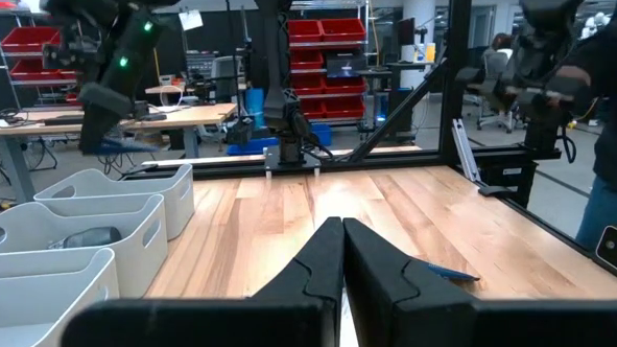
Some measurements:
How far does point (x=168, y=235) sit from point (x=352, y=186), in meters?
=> It comes to 0.354 meters.
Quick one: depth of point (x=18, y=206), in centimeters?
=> Estimated at 43.6 centimeters.
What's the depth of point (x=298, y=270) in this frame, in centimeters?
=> 7.0 centimeters, roughly.
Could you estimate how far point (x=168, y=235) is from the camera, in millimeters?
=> It's 491 millimeters away.
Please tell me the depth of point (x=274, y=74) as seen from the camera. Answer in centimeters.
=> I'd estimate 68.6 centimeters.
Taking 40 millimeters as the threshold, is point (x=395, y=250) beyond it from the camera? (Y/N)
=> Y.
